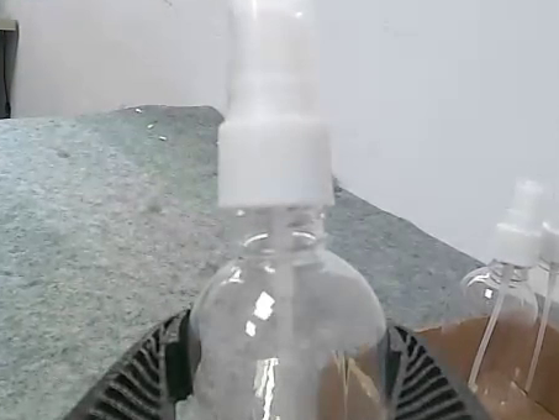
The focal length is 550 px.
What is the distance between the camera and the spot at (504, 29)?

Approximately 496 millimetres.

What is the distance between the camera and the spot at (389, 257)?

Approximately 562 millimetres.

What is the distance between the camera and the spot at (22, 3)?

Approximately 1290 millimetres.

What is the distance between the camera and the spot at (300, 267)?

Approximately 108 millimetres.

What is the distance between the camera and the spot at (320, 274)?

Approximately 110 millimetres.

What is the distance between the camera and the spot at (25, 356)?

Approximately 344 millimetres.

